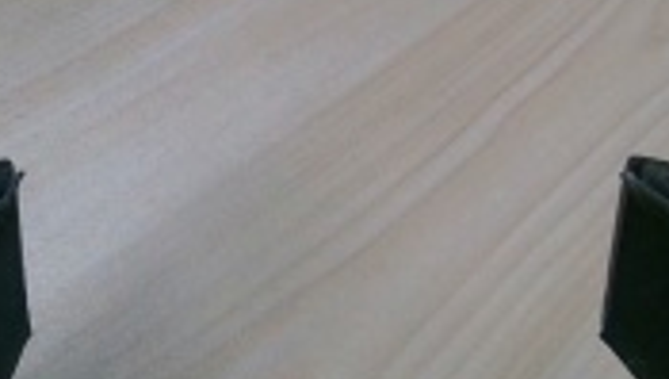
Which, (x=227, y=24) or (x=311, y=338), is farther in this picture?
(x=227, y=24)

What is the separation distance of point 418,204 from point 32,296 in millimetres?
81

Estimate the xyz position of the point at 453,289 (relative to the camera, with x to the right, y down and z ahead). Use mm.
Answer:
(23, 20, 172)

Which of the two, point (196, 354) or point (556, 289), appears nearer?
point (196, 354)

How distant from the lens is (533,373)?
0.558 feet

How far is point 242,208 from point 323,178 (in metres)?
0.02

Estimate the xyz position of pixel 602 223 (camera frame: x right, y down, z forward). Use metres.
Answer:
(0.059, 0.007, 0.194)

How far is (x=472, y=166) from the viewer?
18.8 centimetres

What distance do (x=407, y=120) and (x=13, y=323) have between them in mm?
113

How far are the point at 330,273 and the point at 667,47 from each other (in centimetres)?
12.4

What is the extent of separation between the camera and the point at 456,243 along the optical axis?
0.580 feet

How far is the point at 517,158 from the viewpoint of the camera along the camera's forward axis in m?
0.19

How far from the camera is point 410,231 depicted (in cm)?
17.4

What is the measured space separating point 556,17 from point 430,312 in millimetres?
94

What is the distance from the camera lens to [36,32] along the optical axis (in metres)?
0.16

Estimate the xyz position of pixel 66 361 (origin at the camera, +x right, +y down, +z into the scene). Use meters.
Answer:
(-0.045, 0.029, 0.136)

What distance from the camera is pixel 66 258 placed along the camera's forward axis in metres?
0.14

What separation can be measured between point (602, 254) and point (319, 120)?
0.07 m

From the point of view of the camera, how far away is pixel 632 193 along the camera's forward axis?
3.78 inches

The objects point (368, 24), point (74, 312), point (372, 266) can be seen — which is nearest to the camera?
point (74, 312)

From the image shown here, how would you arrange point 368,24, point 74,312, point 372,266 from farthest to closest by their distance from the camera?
point 368,24
point 372,266
point 74,312

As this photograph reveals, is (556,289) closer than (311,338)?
No

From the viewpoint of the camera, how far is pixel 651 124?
215 millimetres
